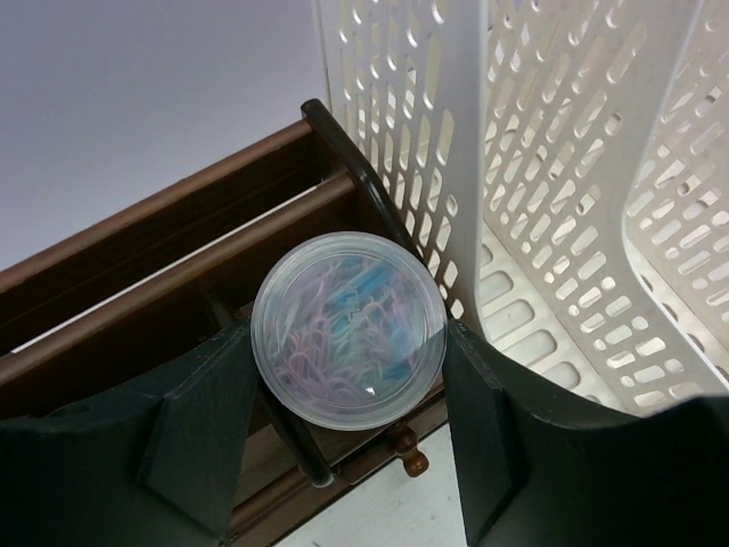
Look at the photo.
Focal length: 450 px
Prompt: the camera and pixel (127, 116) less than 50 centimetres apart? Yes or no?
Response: Yes

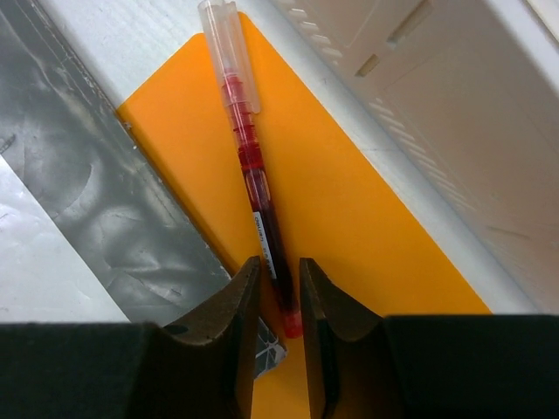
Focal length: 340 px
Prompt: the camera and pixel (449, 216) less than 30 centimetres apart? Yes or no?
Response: Yes

